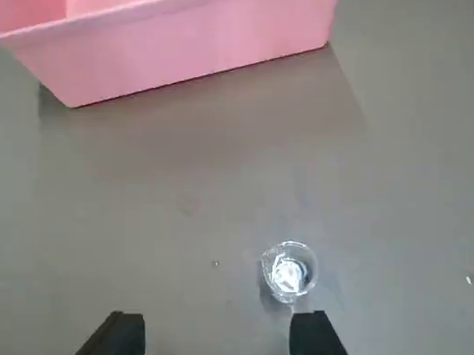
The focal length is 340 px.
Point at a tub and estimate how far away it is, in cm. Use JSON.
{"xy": [160, 40], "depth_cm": 32.0}
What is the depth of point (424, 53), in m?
0.361
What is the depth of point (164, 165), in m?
0.337
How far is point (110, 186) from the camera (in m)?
0.334
